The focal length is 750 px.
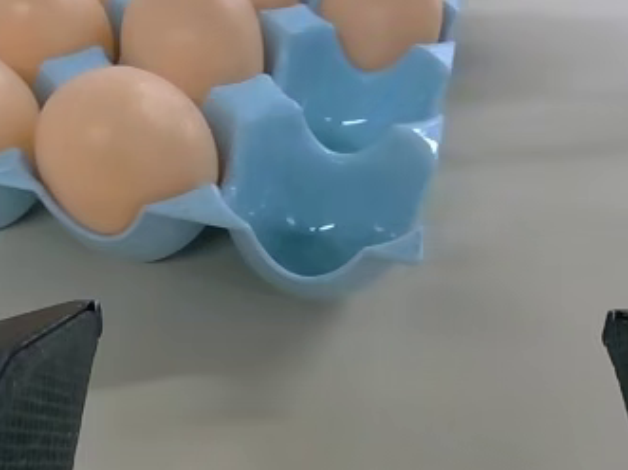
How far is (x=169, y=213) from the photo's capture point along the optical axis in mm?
149

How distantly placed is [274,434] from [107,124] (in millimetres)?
71

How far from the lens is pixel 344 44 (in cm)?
22.3

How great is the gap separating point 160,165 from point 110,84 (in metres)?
0.02

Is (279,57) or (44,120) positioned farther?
(279,57)

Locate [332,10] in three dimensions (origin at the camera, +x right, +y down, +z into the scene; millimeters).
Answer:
(5, -66, 226)

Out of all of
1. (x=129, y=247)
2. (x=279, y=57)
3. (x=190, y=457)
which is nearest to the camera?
(x=190, y=457)

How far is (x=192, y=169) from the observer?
0.16 m

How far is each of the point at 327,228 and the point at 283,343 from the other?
3.2 centimetres

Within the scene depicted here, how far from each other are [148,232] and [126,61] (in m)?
0.06

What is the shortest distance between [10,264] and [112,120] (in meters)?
0.05

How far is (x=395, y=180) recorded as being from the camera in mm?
174

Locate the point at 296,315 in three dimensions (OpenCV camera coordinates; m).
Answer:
(-0.004, 0.019, 0.171)

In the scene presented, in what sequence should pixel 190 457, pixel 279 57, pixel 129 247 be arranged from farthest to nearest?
1. pixel 279 57
2. pixel 129 247
3. pixel 190 457

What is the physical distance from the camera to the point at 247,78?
19.7 cm

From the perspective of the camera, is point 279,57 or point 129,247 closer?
point 129,247

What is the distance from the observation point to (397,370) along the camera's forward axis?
158 mm

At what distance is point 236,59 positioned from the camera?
19.3cm

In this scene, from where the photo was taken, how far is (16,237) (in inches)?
7.37

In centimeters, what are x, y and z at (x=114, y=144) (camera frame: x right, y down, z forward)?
(-4.0, -1.8, 15.3)

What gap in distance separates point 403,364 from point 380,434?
0.02 meters

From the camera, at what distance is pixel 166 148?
0.511ft
